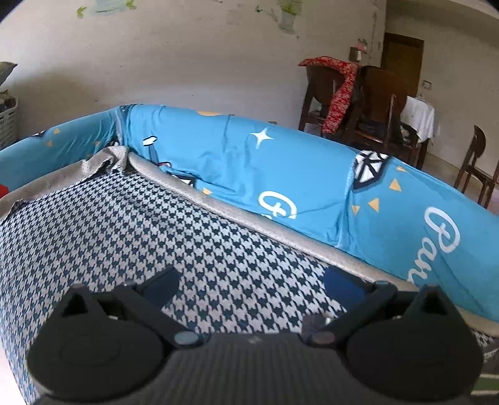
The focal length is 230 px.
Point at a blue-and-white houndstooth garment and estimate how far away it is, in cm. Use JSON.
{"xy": [111, 228], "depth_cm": 39.5}
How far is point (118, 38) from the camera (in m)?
0.73
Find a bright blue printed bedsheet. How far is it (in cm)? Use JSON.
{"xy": [366, 204], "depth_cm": 34.8}
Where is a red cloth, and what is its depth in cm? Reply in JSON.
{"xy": [340, 102], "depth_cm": 122.3}
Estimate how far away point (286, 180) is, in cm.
41.3
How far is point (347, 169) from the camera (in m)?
0.35
